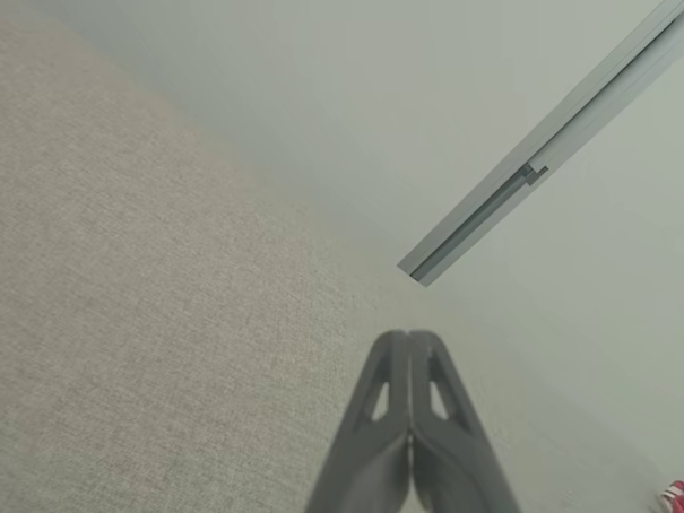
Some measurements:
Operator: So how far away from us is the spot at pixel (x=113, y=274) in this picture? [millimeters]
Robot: 263mm
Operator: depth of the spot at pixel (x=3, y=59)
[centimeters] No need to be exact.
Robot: 34cm
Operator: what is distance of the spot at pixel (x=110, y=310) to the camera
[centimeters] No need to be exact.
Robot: 25cm
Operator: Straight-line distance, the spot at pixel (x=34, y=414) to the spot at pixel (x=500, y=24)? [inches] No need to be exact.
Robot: 26in
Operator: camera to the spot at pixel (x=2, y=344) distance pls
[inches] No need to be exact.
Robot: 8in
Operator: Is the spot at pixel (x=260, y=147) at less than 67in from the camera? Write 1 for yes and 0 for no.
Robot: 1
